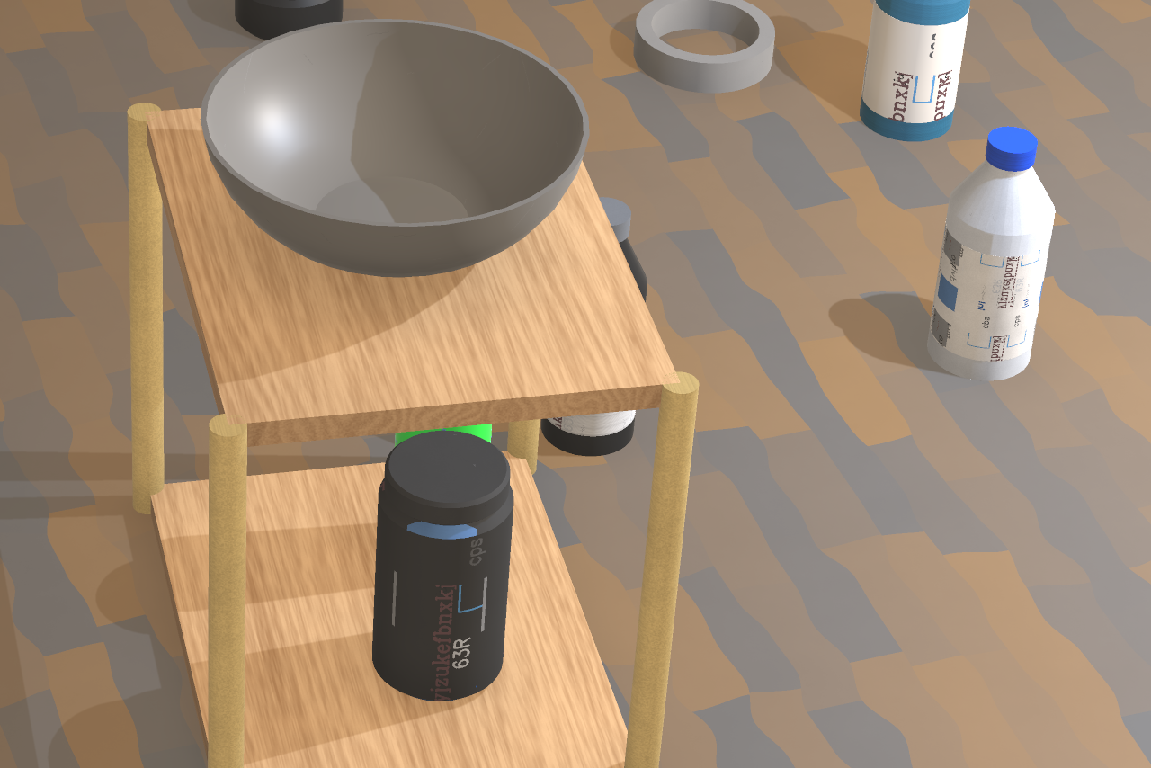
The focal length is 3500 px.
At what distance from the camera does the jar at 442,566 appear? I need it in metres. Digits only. 1.82
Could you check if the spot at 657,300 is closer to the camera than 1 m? No
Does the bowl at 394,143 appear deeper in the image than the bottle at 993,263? No
